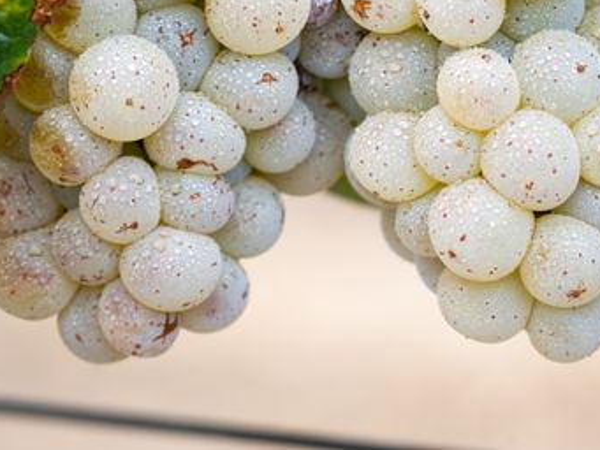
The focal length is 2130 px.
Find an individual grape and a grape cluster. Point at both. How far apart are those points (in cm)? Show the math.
Individual grape: at (124, 88), depth ≈ 27.7 cm
Grape cluster: at (182, 44), depth ≈ 29.1 cm
Gap in the image plane ≈ 0.8 cm
Depth gap = 29.1 - 27.7 = 1.4 cm
Total distance = √(gap in the image plane² + depth gap²) = √(0.8² + 1.4²) = 1.6 cm
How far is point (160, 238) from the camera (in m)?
0.29
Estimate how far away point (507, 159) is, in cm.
28.0
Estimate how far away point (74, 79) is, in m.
0.28
